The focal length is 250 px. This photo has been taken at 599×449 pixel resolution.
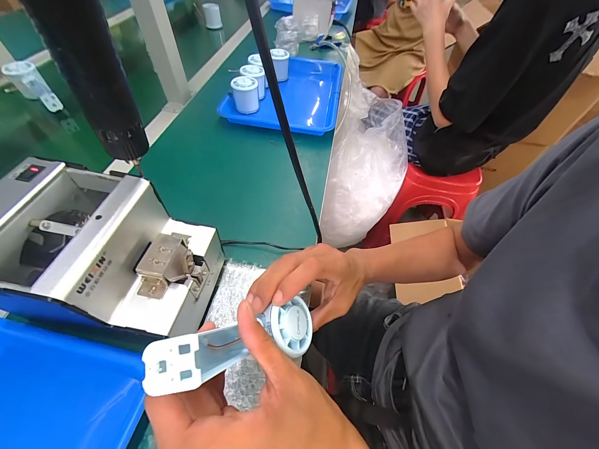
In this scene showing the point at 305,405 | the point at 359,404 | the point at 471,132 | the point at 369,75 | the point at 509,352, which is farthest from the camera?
the point at 369,75

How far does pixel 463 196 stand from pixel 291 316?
90.6 cm

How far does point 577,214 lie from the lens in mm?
208

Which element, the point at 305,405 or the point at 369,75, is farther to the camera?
the point at 369,75

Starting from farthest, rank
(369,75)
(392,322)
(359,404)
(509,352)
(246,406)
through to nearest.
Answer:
(369,75), (392,322), (359,404), (246,406), (509,352)

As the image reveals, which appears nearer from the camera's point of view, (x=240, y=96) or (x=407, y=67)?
(x=240, y=96)

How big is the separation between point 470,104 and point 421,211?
779mm

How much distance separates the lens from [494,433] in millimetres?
238

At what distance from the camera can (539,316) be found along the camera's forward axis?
211 mm

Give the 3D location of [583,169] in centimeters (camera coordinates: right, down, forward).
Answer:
(24.2, -4.7, 21.6)

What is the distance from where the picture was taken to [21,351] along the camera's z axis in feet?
0.91

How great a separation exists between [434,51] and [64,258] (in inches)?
33.99

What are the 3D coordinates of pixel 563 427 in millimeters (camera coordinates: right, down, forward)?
(193, 149, 185)

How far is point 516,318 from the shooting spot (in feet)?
0.75

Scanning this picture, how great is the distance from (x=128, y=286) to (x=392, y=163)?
2.597ft

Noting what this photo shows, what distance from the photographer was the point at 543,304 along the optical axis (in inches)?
8.36

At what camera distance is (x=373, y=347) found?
0.51 meters

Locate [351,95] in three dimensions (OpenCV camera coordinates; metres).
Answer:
(0.163, -0.408, 0.802)

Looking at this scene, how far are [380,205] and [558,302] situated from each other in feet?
2.11

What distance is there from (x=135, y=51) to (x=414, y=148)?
1.03 meters

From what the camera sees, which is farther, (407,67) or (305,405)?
(407,67)

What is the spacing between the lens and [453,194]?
2.956 ft

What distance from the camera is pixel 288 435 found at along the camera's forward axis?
0.16 metres
